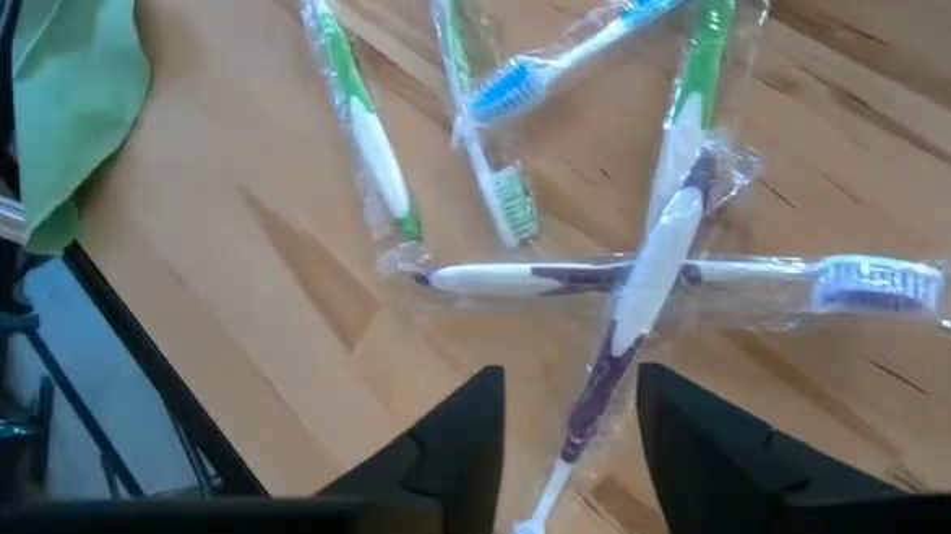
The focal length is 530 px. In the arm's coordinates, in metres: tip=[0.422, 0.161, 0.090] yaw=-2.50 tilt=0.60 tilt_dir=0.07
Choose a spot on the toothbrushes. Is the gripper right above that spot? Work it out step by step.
Toothbrushes: at (651, 278)
Going straight down, the gripper lands at: (684, 333)
Error right in the image ≈ -0.006 m
Error up in the image ≈ 0.020 m
Image right, in the arm's axes = (cos(yaw), sin(yaw)) = (cos(-2.50), sin(-2.50)) = (-0.801, -0.598)
Image up, in the arm's axes = (-sin(yaw), cos(yaw)) = (0.598, -0.801)
Move = error right · image right + error up · image up = -0.006 · (-0.801, -0.598) + 0.020 · (0.598, -0.801) = (0.017, -0.012) m
Target = tip + move = (0.422, 0.161) + (0.017, -0.012) = (0.439, 0.149) m
Distance to move = √(0.017² + (-0.012)²) = 0.021 m
Lined up (within 0.02 m)? 0.021 ≥ 0.02, so no
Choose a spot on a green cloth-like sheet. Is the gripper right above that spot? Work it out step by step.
Green cloth-like sheet: at (73, 98)
Going straight down, the gripper lands at: (684, 333)
Error right in the image ≈ -0.379 m
Error up in the image ≈ 0.132 m
Image right, in the arm's axes = (cos(yaw), sin(yaw)) = (cos(-2.50), sin(-2.50)) = (-0.801, -0.598)
Image up, in the arm's axes = (-sin(yaw), cos(yaw)) = (0.598, -0.801)
Move = error right · image right + error up · image up = -0.379 · (-0.801, -0.598) + 0.132 · (0.598, -0.801) = (0.383, 0.121) m
Target = tip + move = (0.422, 0.161) + (0.383, 0.121) = (0.805, 0.282) m
Distance to move = √(0.383² + 0.121²) = 0.402 m
Lined up (within 0.02 m)? 0.402 ≥ 0.02, so no
